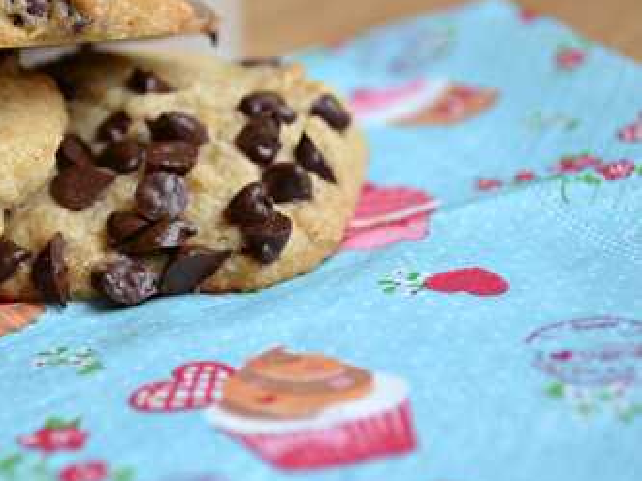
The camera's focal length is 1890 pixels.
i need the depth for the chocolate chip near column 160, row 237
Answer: 26.9 cm.
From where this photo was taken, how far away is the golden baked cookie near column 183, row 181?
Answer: 27.7 cm.
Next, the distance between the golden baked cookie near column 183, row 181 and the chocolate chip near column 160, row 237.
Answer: 1.2 cm.
